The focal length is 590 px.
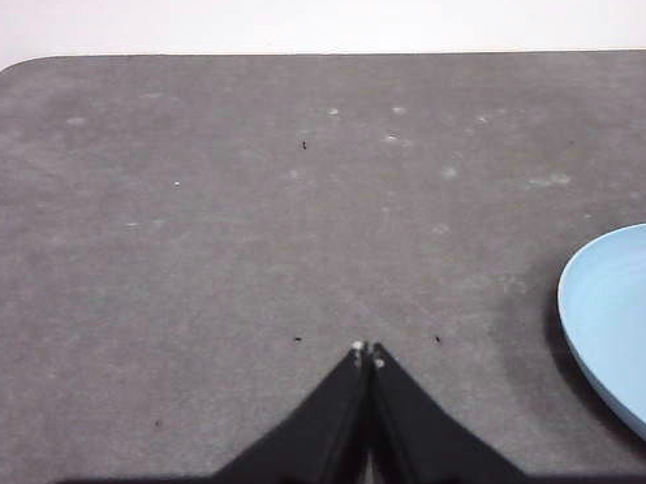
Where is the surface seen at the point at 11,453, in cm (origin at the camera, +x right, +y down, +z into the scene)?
(-12.8, 8.7, 25.4)

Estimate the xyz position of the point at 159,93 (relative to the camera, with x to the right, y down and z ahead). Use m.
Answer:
(-0.166, -0.153, 0.623)

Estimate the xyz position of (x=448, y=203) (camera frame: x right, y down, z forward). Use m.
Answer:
(0.090, -0.028, 0.419)

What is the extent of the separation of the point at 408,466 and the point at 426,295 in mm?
254

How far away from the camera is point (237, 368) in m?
0.288

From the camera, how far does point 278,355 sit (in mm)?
295

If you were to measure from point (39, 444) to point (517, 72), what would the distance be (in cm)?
60.5

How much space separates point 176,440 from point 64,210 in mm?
228

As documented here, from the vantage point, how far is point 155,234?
1.289 ft

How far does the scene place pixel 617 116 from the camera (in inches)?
21.75

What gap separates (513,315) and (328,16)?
0.514 metres

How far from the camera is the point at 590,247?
321 millimetres

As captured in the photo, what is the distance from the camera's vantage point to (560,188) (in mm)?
438

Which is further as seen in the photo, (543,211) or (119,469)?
(543,211)

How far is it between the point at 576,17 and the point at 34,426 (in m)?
0.721

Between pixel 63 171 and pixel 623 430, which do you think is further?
pixel 63 171

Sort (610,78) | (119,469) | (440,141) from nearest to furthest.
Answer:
(119,469) → (440,141) → (610,78)

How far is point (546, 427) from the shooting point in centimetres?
25.3

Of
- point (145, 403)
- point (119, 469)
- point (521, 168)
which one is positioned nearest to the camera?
point (119, 469)

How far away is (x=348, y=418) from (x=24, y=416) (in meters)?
0.224

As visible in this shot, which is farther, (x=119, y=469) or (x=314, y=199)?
(x=314, y=199)

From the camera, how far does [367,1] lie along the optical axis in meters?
0.704

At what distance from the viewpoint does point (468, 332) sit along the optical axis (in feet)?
0.998
